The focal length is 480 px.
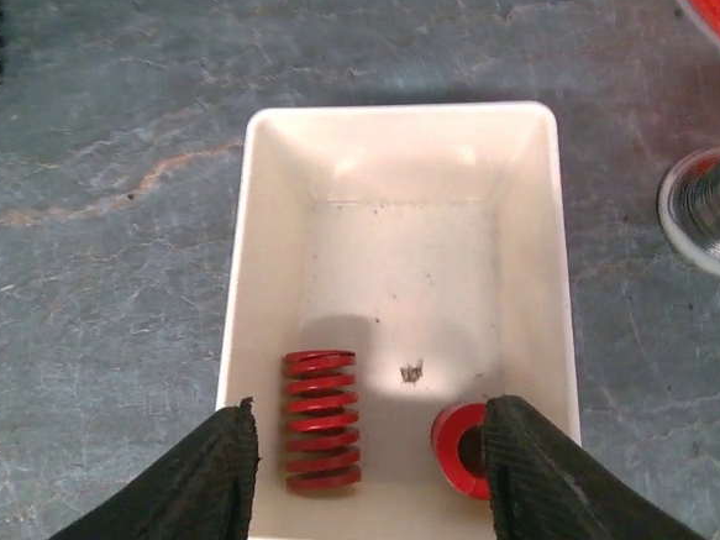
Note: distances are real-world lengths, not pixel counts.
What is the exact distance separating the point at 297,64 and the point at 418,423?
196 millimetres

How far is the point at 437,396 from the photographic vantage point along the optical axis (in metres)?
0.209

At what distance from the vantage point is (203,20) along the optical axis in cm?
27.6

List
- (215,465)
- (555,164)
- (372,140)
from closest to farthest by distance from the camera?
(215,465) < (555,164) < (372,140)

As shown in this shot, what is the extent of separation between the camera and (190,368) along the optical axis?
0.742ft

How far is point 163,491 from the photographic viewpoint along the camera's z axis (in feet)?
0.198

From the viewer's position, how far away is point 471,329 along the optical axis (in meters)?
0.215

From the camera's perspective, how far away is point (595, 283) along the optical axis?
217 millimetres

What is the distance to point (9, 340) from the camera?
23.8 cm

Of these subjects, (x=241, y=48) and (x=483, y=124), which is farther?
(x=241, y=48)

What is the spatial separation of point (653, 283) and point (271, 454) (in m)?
0.180

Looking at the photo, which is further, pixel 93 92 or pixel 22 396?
pixel 93 92

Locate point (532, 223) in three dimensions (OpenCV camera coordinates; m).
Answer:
(0.063, -0.017, 0.175)

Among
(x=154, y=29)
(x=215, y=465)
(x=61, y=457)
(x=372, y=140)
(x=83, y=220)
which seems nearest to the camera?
(x=215, y=465)

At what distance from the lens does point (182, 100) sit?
0.863ft

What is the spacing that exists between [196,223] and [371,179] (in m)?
0.095

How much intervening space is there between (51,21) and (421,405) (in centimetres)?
31.3

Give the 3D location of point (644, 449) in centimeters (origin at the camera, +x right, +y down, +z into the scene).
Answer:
(11.7, 7.4, 19.9)

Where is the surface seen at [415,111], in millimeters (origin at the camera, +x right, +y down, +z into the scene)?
(20, -56, 168)

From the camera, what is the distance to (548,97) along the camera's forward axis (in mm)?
243

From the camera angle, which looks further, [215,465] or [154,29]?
[154,29]

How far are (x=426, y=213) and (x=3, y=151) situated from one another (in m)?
0.242

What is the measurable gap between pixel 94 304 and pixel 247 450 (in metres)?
0.194
